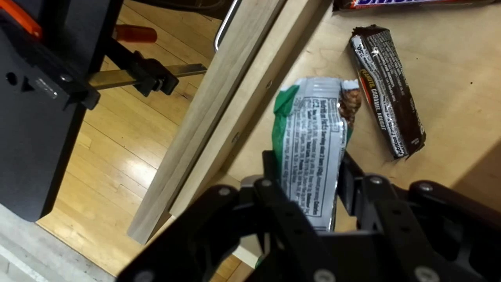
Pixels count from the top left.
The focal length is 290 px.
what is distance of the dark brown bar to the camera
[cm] 24.2cm from the camera.
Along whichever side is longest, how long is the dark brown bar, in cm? About 12.0cm.
